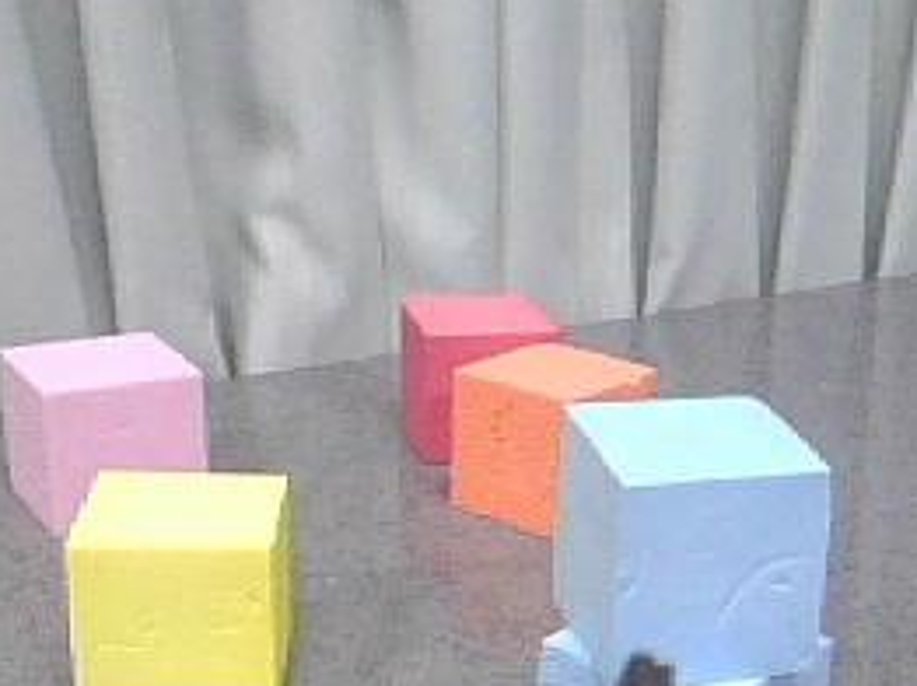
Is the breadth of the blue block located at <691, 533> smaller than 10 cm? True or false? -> True
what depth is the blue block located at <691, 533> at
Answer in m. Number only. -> 0.440
